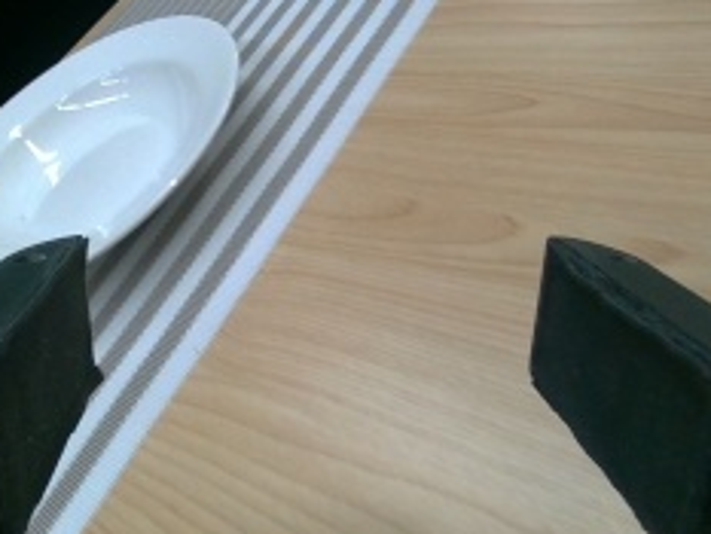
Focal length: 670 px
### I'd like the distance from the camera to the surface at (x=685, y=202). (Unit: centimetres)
22.6 centimetres

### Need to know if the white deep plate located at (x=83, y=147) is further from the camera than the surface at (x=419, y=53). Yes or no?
Yes

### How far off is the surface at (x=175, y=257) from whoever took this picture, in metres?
0.302 metres

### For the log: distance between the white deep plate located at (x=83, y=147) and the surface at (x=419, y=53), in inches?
8.3 inches

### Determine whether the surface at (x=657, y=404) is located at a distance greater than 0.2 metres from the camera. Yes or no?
No

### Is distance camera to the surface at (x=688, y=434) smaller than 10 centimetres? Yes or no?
Yes

